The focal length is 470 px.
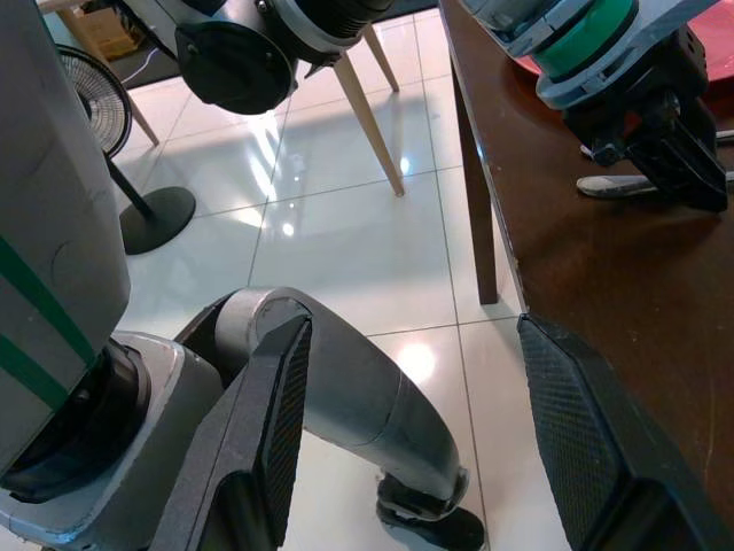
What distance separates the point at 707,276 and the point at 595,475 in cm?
21.2

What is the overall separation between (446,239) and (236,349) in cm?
87.8

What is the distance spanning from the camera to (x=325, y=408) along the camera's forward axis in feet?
1.13

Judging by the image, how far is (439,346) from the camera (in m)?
0.92

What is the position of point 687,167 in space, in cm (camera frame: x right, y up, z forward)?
(16.8, 5.4, 24.2)

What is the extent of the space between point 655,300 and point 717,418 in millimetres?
62

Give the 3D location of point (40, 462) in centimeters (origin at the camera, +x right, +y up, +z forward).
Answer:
(-12.6, -7.4, 17.8)

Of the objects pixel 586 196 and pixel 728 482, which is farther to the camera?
pixel 586 196

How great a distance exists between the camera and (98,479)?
0.646 ft

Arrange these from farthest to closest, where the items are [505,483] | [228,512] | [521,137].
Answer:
[505,483]
[521,137]
[228,512]

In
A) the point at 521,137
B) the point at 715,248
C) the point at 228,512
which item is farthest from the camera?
the point at 521,137

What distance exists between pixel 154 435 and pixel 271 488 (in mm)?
167

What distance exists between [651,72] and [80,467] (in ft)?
1.01

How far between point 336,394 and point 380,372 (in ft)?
0.18

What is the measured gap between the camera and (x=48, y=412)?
165 mm

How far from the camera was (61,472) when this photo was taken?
0.612ft

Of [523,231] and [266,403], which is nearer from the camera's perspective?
[266,403]

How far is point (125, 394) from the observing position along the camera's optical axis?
204mm

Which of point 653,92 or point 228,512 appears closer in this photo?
point 228,512

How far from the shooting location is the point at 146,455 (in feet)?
0.67

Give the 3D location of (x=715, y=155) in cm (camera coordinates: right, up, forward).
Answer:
(18.9, 6.2, 25.0)

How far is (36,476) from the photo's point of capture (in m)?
0.18

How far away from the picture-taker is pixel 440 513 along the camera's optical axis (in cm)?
58.4
